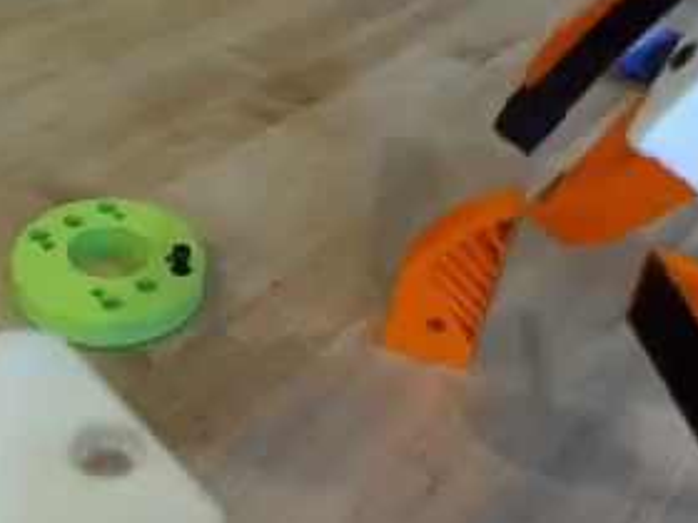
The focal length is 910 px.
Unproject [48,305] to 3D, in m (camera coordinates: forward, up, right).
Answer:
(0.369, -0.019, -0.126)

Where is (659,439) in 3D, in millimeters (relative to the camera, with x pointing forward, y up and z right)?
(406, -74, 128)

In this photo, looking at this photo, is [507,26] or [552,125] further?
[507,26]

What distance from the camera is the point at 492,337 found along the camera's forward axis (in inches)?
17.13

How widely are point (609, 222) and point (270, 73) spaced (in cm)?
35.2

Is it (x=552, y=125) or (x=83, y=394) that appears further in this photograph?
(x=552, y=125)

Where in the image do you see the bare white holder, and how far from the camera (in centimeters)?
(76, 501), 9.9 centimeters

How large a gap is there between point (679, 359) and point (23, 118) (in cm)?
43.7

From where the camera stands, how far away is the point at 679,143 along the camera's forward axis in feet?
0.88

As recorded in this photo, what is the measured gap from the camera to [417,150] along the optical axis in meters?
0.56

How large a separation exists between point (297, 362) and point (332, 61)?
296 mm

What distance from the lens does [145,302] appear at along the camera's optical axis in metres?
0.38

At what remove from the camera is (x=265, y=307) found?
16.61 inches

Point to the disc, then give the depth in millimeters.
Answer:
[108, 265], 416 millimeters

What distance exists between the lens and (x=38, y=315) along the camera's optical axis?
0.37 meters

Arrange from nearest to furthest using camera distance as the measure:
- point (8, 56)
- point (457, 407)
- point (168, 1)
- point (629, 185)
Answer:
point (629, 185)
point (457, 407)
point (8, 56)
point (168, 1)

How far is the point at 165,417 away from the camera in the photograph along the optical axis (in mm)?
359

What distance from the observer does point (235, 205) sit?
0.48 m

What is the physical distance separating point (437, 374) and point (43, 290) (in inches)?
6.90
